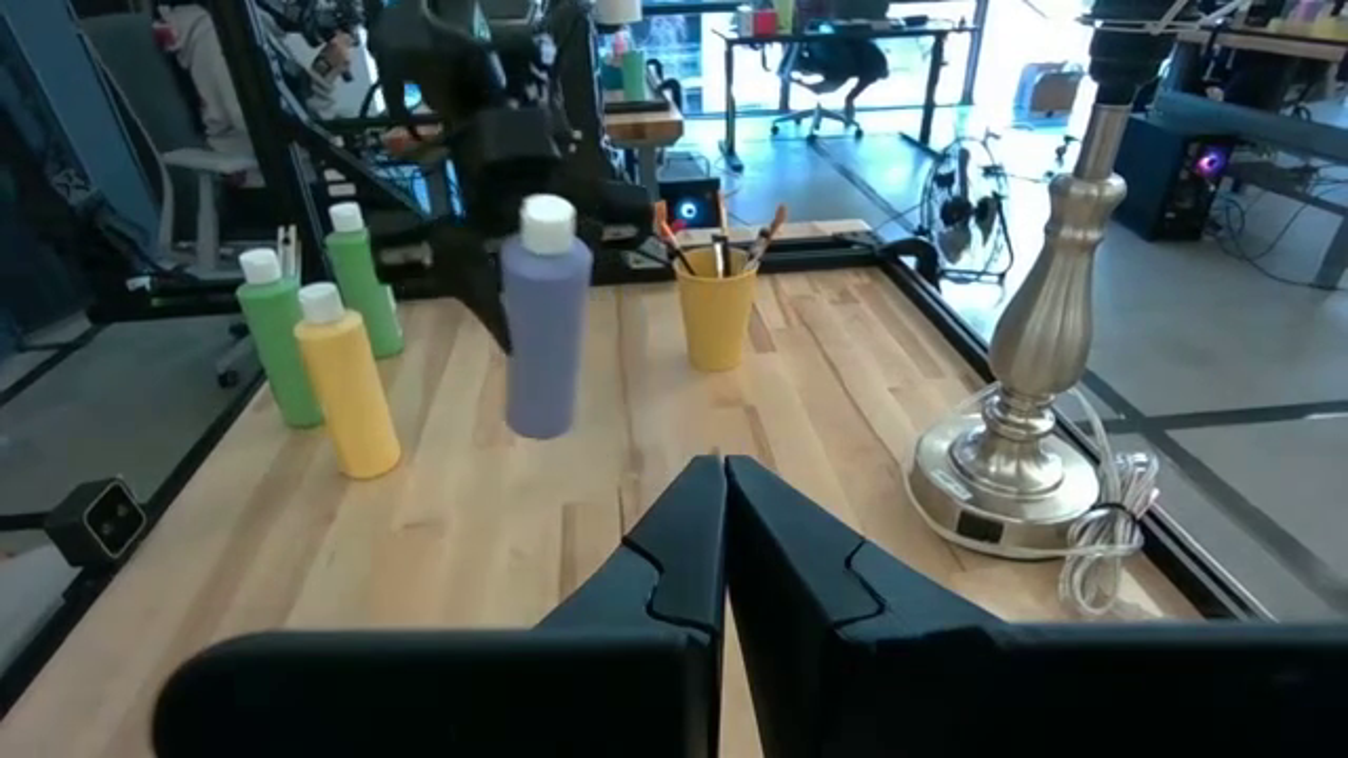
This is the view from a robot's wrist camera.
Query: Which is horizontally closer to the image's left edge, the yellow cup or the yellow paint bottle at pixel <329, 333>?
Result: the yellow paint bottle
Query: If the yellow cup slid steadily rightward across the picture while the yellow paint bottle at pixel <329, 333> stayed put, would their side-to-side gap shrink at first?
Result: no
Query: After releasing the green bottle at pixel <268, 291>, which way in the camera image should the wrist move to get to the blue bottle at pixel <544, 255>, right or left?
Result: right
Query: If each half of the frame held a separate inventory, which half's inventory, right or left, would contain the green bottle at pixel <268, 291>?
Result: left
